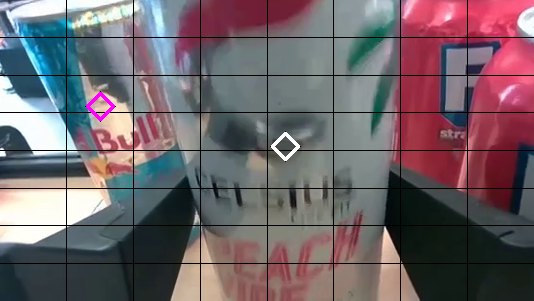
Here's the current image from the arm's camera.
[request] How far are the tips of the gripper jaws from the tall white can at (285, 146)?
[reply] about 1.8 inches
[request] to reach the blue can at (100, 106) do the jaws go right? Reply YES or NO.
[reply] NO
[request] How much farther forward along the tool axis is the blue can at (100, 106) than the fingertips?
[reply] about 1.3 inches
